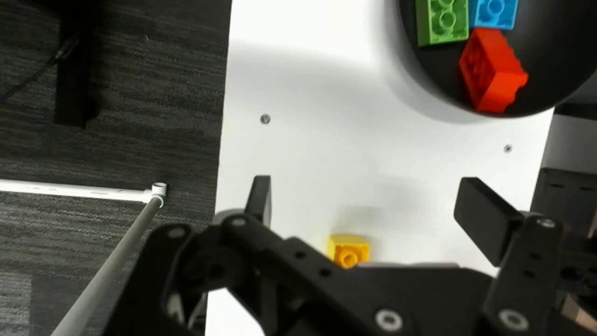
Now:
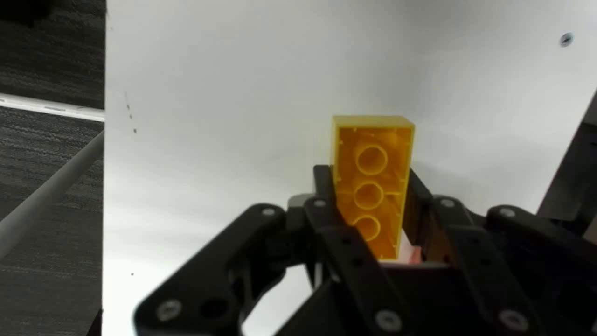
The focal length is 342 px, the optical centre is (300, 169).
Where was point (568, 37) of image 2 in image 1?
[509, 147]
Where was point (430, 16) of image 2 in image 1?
[415, 145]
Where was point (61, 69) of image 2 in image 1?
[105, 158]
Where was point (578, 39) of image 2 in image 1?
[515, 147]
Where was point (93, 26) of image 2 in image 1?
[133, 121]
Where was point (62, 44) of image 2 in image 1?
[107, 138]
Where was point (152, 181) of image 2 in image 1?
hidden
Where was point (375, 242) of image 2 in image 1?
hidden
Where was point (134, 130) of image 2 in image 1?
hidden
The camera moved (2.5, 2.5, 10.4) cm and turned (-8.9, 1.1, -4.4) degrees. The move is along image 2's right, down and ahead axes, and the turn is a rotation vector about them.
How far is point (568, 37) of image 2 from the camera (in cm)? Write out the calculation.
Same point in image 1: (509, 147)
Lens distortion: small
Without the rotation = (509, 147) rotated by (8.9, -1.1, 4.4) degrees = (507, 109)
Disparity in y = 109 - 37 = 72 px
Pixels from centre = 109 - 169 = -60 px
Depth = (focal length * move down - pixels from centre * move ahead) / disparity = (342 * 2.5 - (-60) * 10.4) / 72 = (855 - (-624)) / 72 = 1479 / 72 = 20.5 cm
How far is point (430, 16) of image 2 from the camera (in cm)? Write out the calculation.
Same point in image 1: (415, 145)
Lens distortion: small
Without the rotation = (415, 145) rotated by (8.9, -1.1, 4.4) degrees = (414, 100)
Disparity in y = 100 - 16 = 84 px
Pixels from centre = 100 - 169 = -69 px
Depth = (focal length * move down - pixels from centre * move ahead) / disparity = (342 * 2.5 - (-69) * 10.4) / 84 = (855 - (-717.6)) / 84 = 1572.6 / 84 = 18.7 cm
